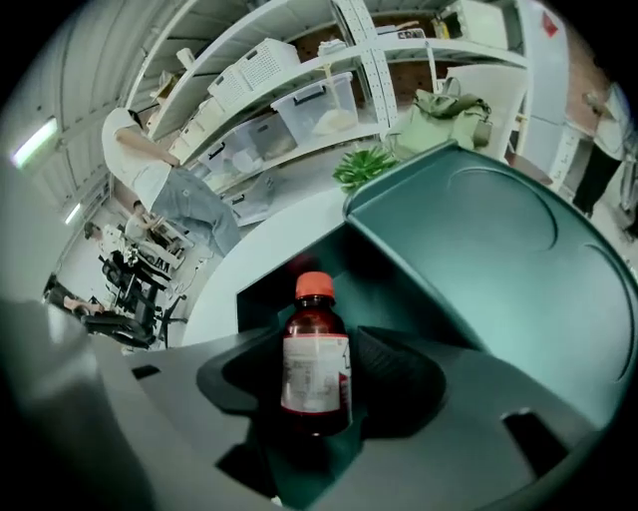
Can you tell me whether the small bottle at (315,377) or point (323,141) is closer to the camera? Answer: small bottle at (315,377)
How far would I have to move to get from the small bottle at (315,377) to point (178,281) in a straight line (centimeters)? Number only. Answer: 277.4
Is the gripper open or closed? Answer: It is closed around an object.
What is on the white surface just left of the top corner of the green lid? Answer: It is a green leafy plant.
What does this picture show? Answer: A wide-angle view from a gripper holding a dark bottle with a red cap by an open green container, in a room with shelves and people.
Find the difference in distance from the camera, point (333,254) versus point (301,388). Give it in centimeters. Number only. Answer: 5.9
